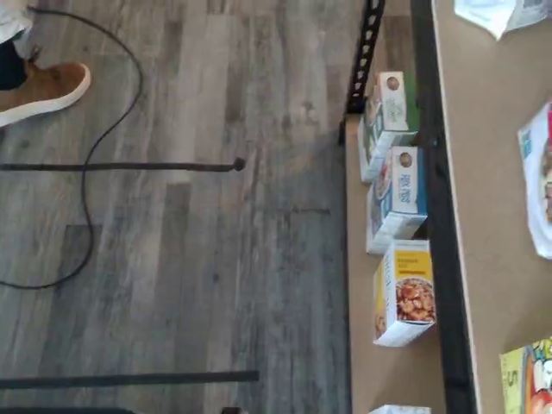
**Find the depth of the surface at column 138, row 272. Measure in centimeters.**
110.3 centimeters

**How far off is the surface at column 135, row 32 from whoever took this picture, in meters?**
1.385 meters

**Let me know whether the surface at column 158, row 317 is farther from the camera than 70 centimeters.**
yep

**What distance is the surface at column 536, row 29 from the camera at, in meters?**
0.418 meters

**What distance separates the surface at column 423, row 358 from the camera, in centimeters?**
95.5 centimeters

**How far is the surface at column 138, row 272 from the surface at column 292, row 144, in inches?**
18.0 inches

